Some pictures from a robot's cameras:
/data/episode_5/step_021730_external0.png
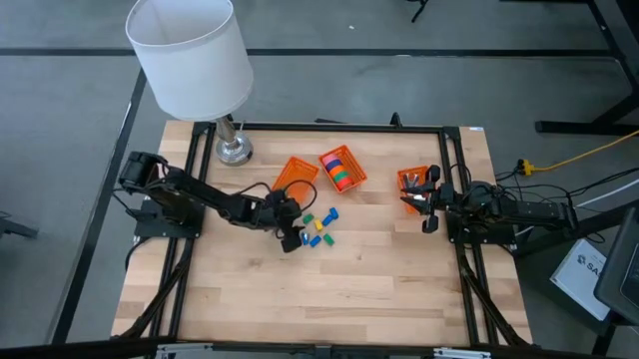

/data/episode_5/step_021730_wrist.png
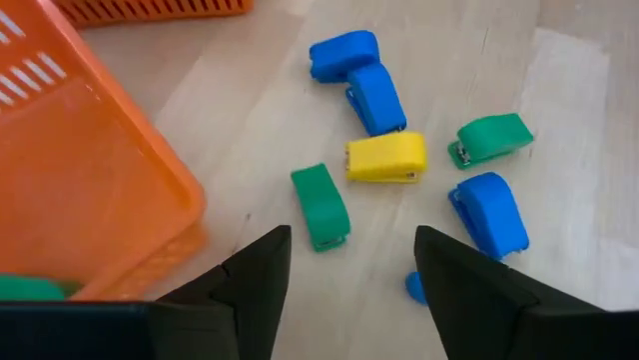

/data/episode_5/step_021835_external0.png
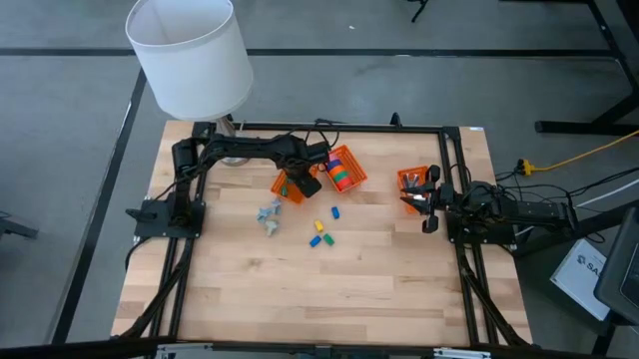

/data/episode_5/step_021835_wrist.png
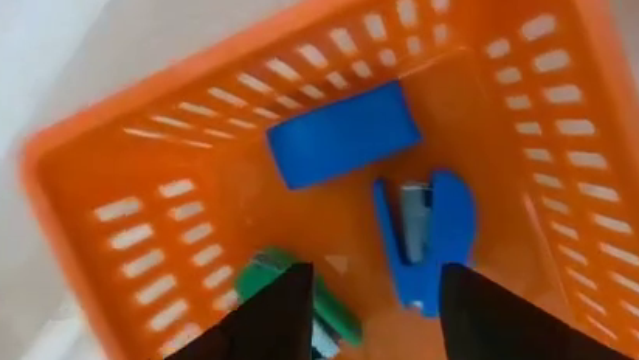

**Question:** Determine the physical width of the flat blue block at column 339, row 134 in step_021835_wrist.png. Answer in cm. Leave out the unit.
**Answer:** 1.8

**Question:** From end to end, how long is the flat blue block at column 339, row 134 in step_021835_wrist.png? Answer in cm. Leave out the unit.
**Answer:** 3.6

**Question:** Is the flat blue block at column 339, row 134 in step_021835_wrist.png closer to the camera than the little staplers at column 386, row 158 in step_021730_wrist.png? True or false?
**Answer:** true

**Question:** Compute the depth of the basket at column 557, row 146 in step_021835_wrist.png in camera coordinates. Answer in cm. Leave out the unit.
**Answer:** 11.2

